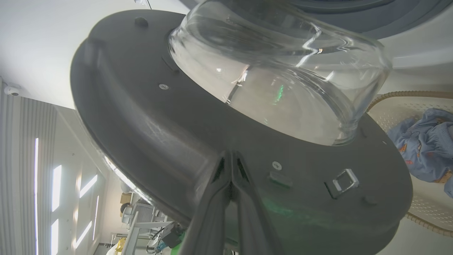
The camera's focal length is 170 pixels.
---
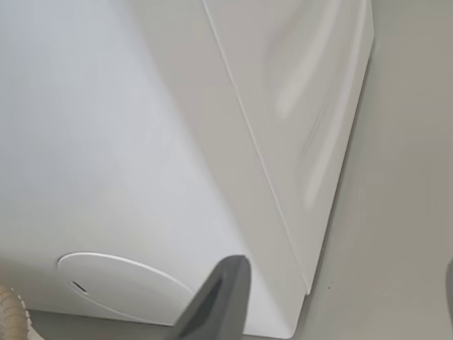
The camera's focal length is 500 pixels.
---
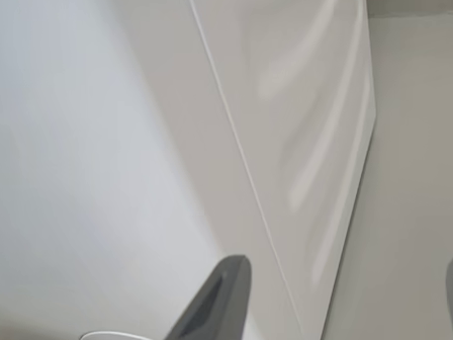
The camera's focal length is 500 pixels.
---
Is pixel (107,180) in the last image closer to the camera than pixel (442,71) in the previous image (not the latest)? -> yes
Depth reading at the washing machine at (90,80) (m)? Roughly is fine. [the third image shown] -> 0.21
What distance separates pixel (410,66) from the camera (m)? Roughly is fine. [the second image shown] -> 0.61
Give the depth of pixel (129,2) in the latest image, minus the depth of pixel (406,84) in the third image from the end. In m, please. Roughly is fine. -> -0.19
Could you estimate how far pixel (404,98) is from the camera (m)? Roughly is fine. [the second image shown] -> 0.57
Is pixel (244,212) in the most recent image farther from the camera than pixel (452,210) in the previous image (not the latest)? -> no
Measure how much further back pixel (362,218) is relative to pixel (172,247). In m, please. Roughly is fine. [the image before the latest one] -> 0.16
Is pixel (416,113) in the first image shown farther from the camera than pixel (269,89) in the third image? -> yes
